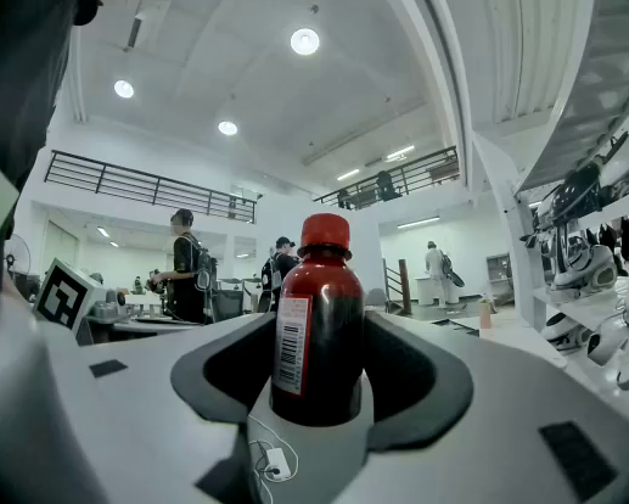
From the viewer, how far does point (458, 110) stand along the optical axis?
132.9 centimetres

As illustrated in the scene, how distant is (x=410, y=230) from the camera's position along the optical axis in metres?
5.179

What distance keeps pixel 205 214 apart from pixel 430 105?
784.2 cm

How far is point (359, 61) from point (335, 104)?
1523 millimetres

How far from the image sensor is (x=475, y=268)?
4106mm

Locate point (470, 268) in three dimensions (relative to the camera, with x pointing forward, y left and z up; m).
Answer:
(4.185, -4.293, -0.580)

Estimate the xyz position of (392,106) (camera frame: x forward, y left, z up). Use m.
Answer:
(4.347, -2.409, 4.452)

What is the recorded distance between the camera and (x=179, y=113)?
3961 millimetres

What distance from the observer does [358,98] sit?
4.135 metres

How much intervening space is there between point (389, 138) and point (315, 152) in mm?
2996

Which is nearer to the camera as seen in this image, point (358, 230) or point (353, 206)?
point (358, 230)

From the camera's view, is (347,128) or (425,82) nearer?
(425,82)

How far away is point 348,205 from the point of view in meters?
5.804

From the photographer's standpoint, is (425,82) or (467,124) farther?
(425,82)

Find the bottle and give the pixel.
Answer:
[316, 328]

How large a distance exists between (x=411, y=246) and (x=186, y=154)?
795.2 centimetres

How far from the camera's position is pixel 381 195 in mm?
5008

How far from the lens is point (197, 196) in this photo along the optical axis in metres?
4.963
